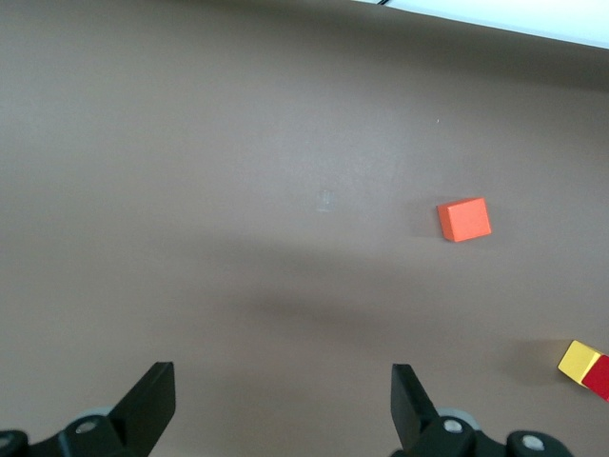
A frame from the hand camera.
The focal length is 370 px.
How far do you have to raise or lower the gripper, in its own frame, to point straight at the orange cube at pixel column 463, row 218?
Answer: Move 5.2 centimeters up.
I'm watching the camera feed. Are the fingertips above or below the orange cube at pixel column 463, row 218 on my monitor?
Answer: The fingertips appear below the orange cube at pixel column 463, row 218 in the photo.
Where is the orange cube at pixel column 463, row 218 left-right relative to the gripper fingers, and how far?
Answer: Around 21.7 centimeters to the right.
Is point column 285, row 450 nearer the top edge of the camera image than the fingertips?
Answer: No.
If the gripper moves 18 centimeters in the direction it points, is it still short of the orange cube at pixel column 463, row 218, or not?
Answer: Yes
